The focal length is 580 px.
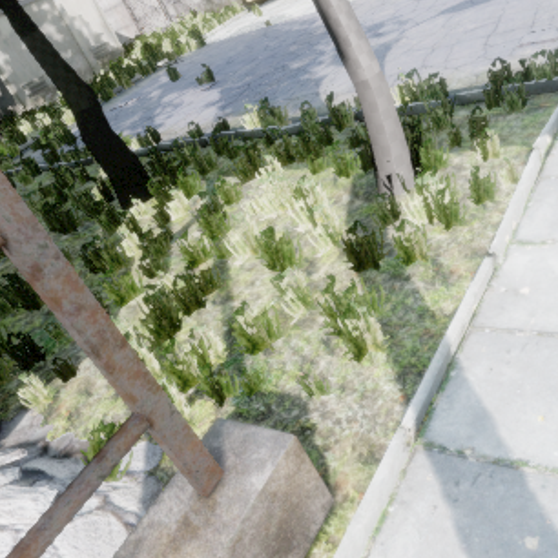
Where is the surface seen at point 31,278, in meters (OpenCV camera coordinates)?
(-0.90, -0.01, 2.27)

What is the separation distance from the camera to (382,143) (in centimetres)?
577

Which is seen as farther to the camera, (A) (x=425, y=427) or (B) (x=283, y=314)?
(B) (x=283, y=314)

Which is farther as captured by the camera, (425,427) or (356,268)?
(356,268)

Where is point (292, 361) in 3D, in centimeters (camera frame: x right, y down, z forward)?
(12, 63, 450)

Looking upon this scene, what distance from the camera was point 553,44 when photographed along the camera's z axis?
7.62 m

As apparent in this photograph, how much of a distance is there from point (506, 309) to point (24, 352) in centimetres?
470

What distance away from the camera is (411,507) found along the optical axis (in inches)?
121

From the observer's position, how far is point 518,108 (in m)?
6.32

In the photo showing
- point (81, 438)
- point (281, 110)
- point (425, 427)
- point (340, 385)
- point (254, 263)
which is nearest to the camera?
point (425, 427)

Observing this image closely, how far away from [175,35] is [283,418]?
23616 mm

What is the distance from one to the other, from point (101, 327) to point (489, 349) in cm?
247

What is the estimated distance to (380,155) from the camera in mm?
5856

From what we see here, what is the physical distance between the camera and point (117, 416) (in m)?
4.89

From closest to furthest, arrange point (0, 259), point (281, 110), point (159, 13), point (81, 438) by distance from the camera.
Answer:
point (81, 438) < point (0, 259) < point (281, 110) < point (159, 13)

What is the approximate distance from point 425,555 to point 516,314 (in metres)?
1.77

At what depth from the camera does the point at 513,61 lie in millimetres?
7729

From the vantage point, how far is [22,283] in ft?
25.6

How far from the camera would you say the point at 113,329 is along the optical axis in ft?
8.26

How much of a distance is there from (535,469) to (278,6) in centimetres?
2192

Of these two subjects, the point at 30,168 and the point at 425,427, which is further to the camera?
the point at 30,168

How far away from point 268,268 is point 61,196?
6.41 meters

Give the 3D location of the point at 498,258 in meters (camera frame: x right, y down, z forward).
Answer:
(1.69, -0.16, 4.31)
